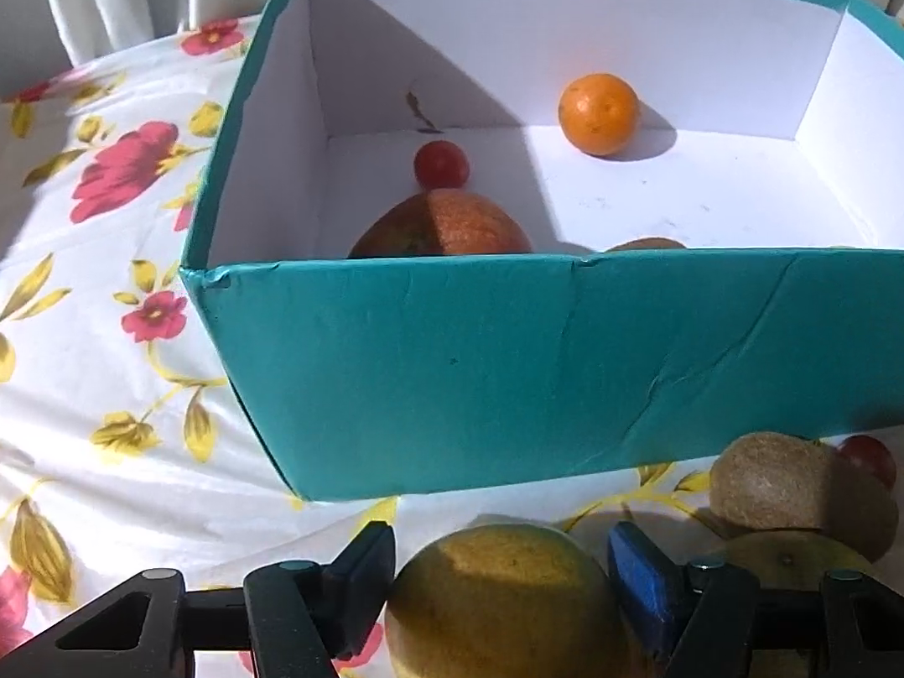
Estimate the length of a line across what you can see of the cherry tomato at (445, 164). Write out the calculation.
Physical size ≈ 2.5 cm
Edges: (413, 166), (468, 163)
Apparent size = √((468 - 413)² + (166 - 163)²) = 55 px
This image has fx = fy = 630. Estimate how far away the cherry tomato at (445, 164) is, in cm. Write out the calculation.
Depth = focal length × physical size / apparent size = 630 × 2.5 / 55 = 28.6 cm
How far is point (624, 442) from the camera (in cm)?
18.9
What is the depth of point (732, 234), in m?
0.28
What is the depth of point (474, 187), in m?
0.29
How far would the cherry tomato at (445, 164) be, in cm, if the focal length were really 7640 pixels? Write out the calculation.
Depth = focal length × physical size / apparent size = 7640 × 2.5 / 55 = 347.3 cm
